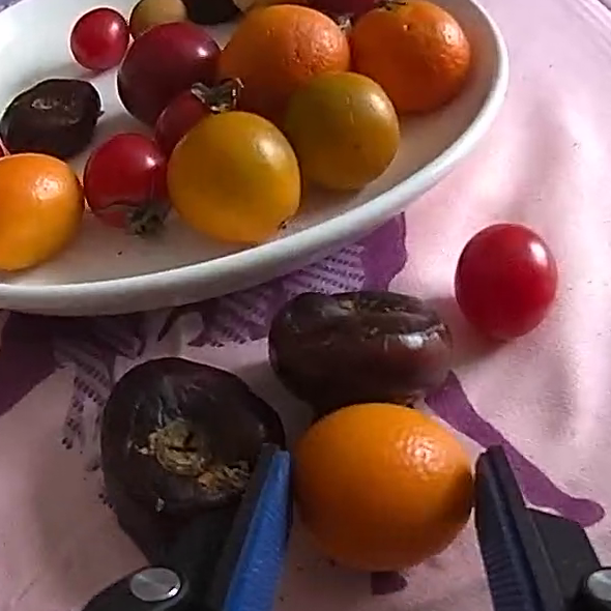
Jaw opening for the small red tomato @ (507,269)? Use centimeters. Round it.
3 centimeters
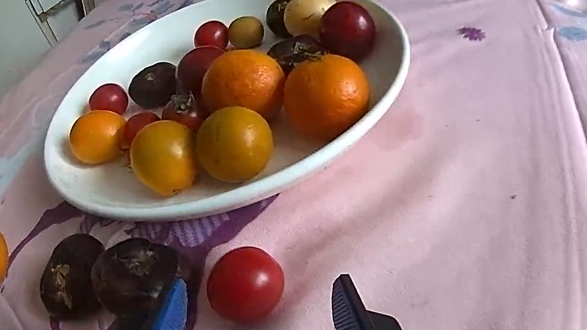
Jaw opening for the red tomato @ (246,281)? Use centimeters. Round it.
3 centimeters
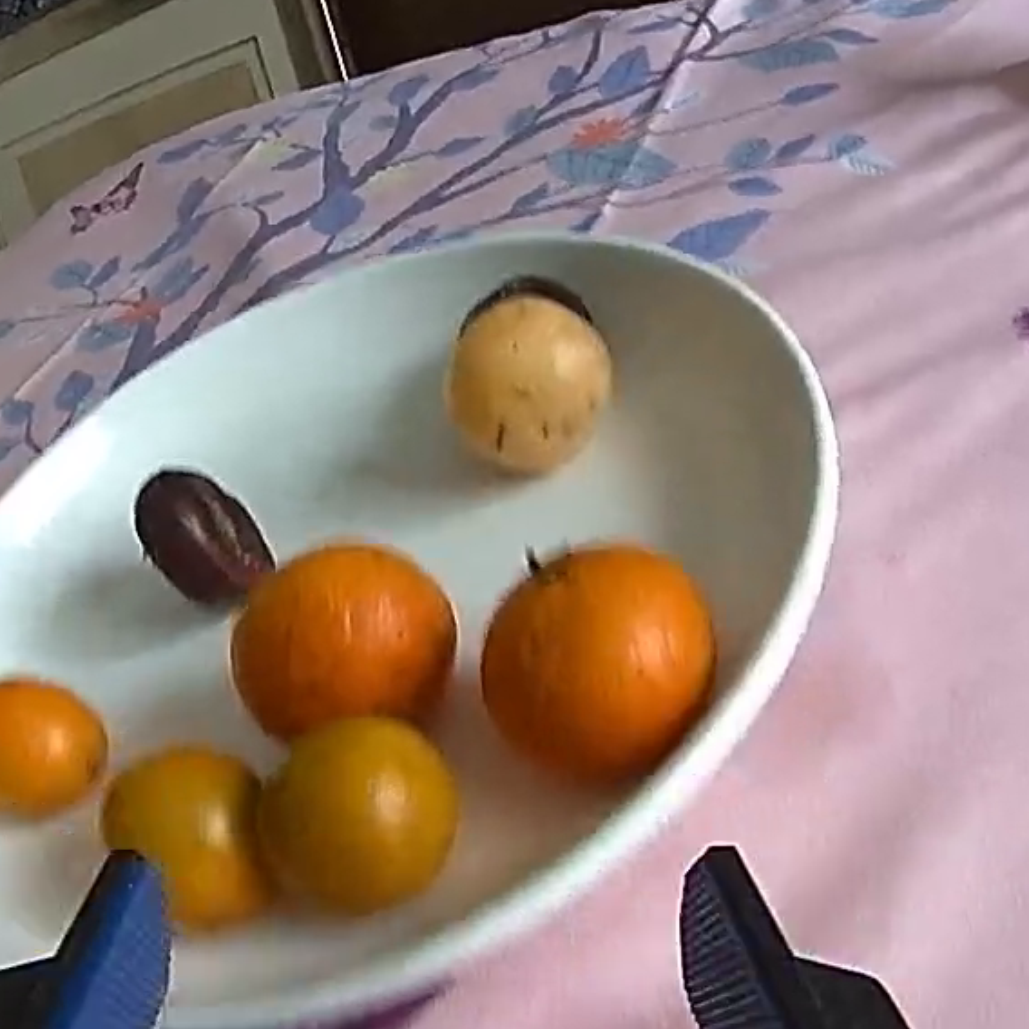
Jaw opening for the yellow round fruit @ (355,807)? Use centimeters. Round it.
4 centimeters
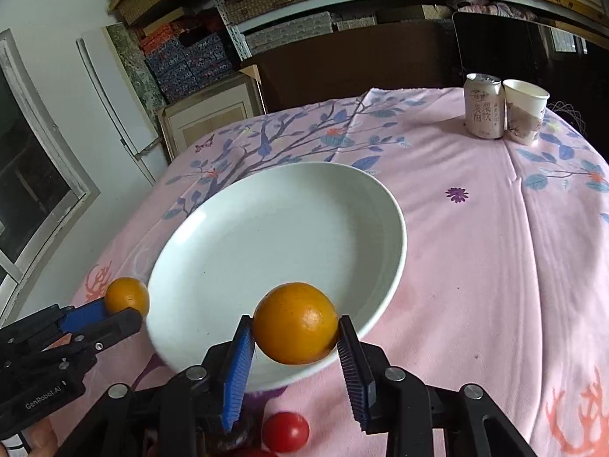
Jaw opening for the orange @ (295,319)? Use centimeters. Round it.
4 centimeters
